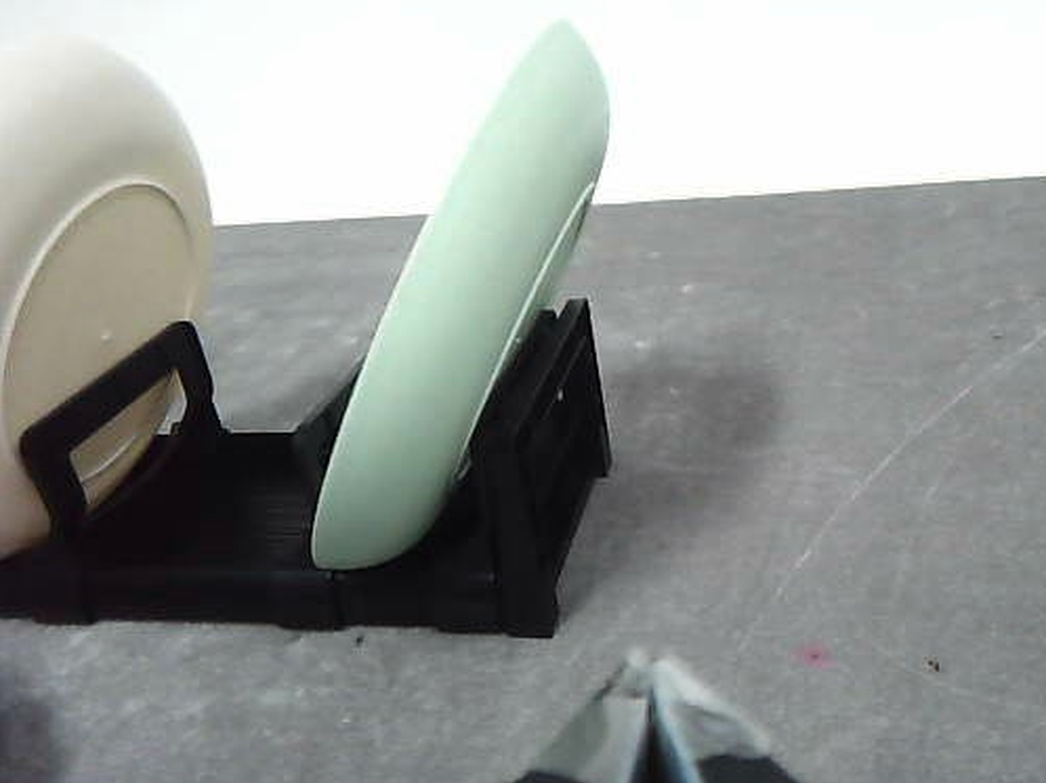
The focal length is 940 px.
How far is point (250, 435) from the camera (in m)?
0.434
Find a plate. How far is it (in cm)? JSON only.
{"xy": [490, 257], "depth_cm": 24.5}
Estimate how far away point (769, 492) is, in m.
0.388
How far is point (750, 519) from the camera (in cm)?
37.4
